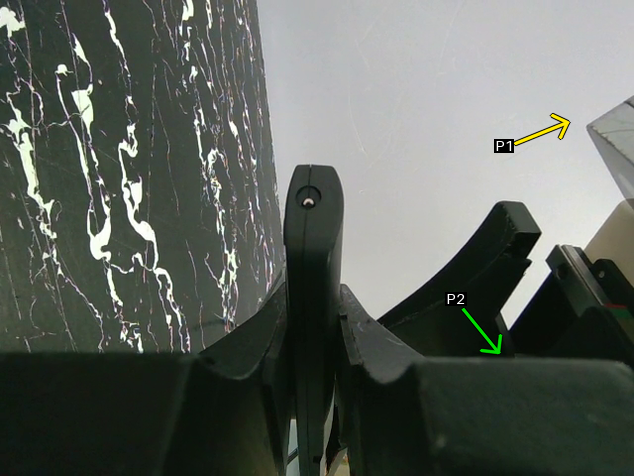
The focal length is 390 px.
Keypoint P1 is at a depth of 625 millimeters.
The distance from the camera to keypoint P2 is 164 millimeters.
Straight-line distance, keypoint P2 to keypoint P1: 616 millimeters.
